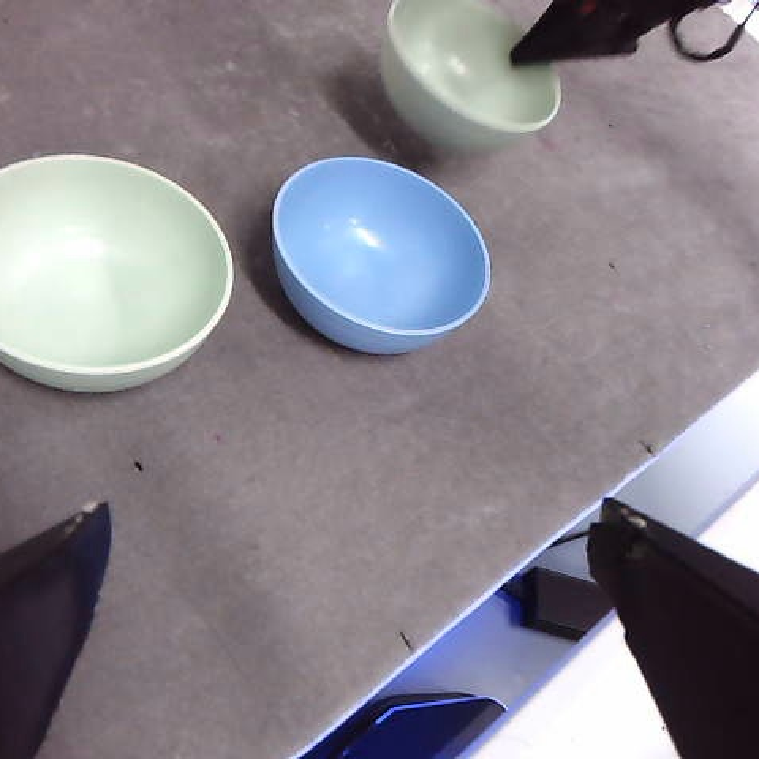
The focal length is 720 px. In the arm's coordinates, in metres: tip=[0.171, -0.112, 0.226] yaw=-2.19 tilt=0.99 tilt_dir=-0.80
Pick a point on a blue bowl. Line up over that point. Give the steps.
Blue bowl: pixel (383, 268)
Spot straight below the gripper: (216, 732)
Gap right in the image ~ 0.079 m
Gap up in the image ~ 0.284 m
Image right, in the arm's axes = (cos(yaw), sin(yaw)) = (cos(-2.19), sin(-2.19)) = (-0.580, -0.814)
Image up, in the arm's axes = (-sin(yaw), cos(yaw)) = (0.814, -0.580)
Move = gap right * image right + gap up * image up = 0.079 * (-0.580, -0.814) + 0.284 * (0.814, -0.580) = (0.185, -0.229) m
New position = tip + move = (0.171, -0.112) + (0.185, -0.229) = (0.356, -0.341) m
Length of the move = sqrt(0.185**2 + (-0.229)**2) = 0.294 m
Lined up before the move (within 0.02 m)? 0.294 >= 0.02, so no
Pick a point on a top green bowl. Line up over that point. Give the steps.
Top green bowl: pixel (81, 264)
Spot straight below the gripper: (216, 732)
Gap right in the image ~ -0.104 m
Gap up in the image ~ 0.233 m
Image right, in the arm's axes = (cos(yaw), sin(yaw)) = (cos(-2.19), sin(-2.19)) = (-0.580, -0.814)
Image up, in the arm's axes = (-sin(yaw), cos(yaw)) = (0.814, -0.580)
Move = gap right * image right + gap up * image up = -0.104 * (-0.580, -0.814) + 0.233 * (0.814, -0.580) = (0.250, -0.050) m
New position = tip + move = (0.171, -0.112) + (0.250, -0.050) = (0.421, -0.162) m
Length of the move = sqrt(0.250**2 + (-0.050)**2) = 0.255 m
Lined up before the move (within 0.02 m)? 0.255 >= 0.02, so no
